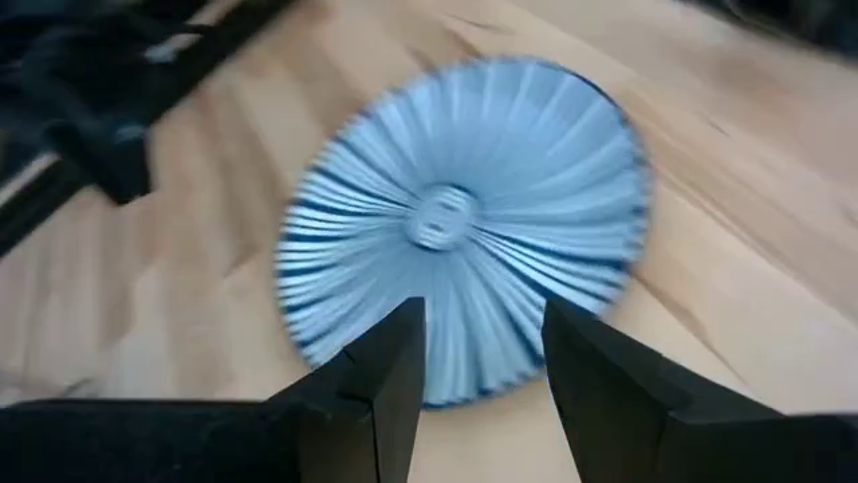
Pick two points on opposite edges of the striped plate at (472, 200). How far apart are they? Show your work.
Real span ≈ 22.6 cm
Edge pixels: (317, 366), (604, 96)
Apparent span = √((604 - 317)² + (366 - 96)²) = 394 px
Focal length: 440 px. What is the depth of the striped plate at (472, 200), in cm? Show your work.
Distance = focal length · real span / apparent span = 440 · 22.6 / 394 = 25.2 cm
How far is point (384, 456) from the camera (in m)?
0.07
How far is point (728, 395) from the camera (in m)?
0.06
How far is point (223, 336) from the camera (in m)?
0.31
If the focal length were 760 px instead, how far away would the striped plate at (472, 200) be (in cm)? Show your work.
Distance = focal length · real span / apparent span = 760 · 22.6 / 394 = 43.6 cm
